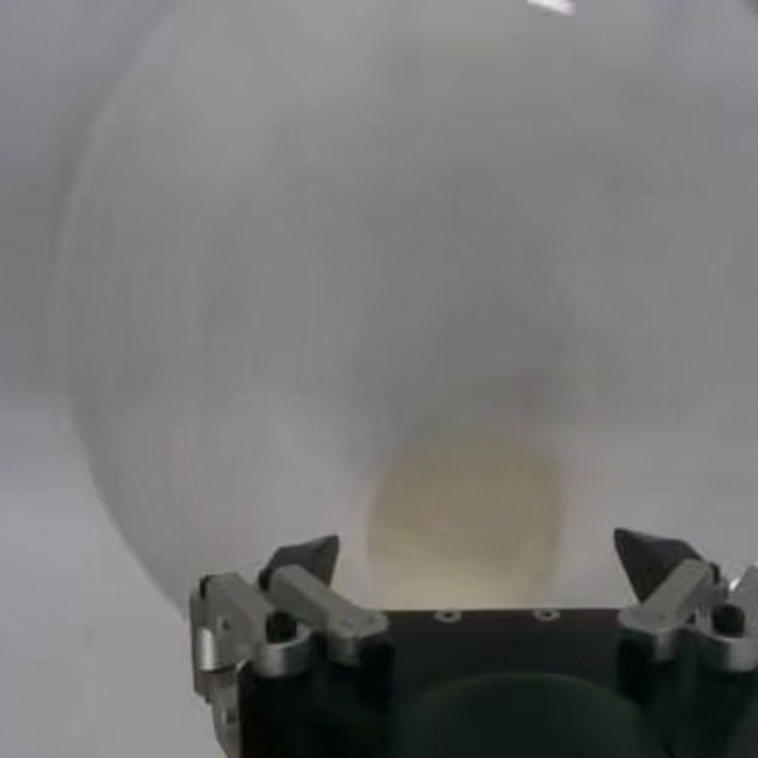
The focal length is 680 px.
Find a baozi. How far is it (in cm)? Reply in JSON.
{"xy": [464, 515], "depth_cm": 28.4}
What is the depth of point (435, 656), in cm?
14.9
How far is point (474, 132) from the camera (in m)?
0.259
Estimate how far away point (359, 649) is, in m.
0.145
